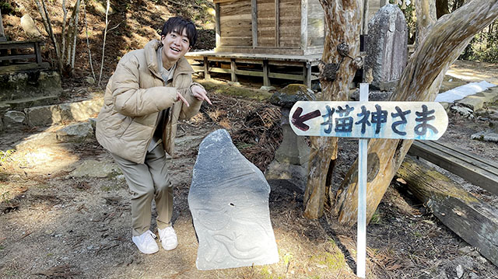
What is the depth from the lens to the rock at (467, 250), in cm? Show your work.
Edge pixels: (460, 253), (473, 247)
Physical size parallel to the image plane ≈ 12.4 cm
Size in the image = √((473 - 460)² + (253 - 247)²) = 14 px
Focal length ≈ 340 px
Distance from the camera = focal length · physical size / size in the image = 340 · 12.4 / 14 = 301.1 cm
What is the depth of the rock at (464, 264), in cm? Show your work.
Edge pixels: (452, 266), (474, 265)
Physical size parallel to the image plane ≈ 17.9 cm
Size in the image = √((474 - 452)² + (266 - 265)²) = 22 px
Distance from the camera = focal length · physical size / size in the image = 340 · 17.9 / 22 = 276.6 cm
